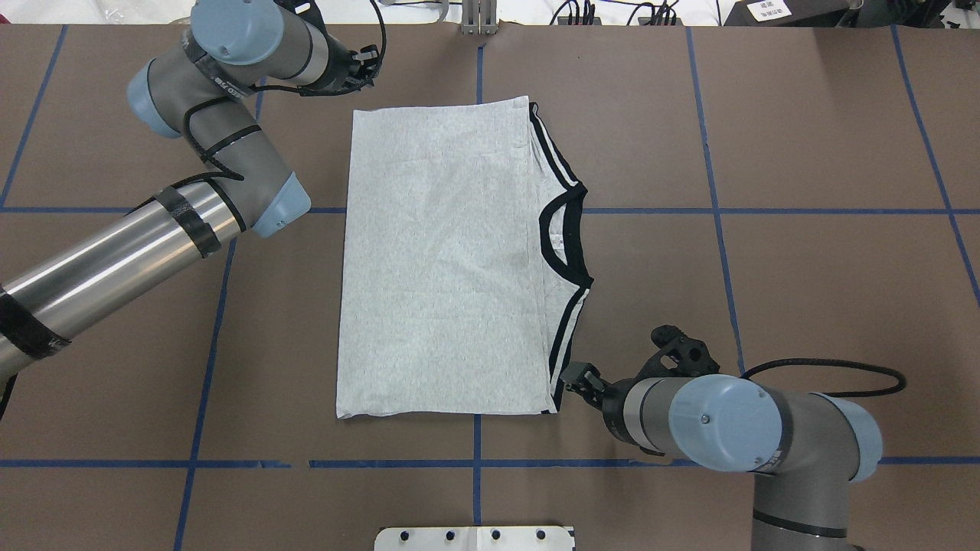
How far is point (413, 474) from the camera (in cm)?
75.1
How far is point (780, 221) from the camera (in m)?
0.896
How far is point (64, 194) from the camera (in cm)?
89.7
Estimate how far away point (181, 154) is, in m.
0.933
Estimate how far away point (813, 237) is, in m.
0.891
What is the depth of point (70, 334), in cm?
51.6
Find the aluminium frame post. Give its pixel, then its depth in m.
(478, 17), 0.991 m
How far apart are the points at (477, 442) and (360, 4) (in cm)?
99.2
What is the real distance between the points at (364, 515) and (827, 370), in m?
0.708
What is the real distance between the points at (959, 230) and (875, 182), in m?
0.150
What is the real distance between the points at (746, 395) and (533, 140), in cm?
61.7
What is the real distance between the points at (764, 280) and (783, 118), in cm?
33.0
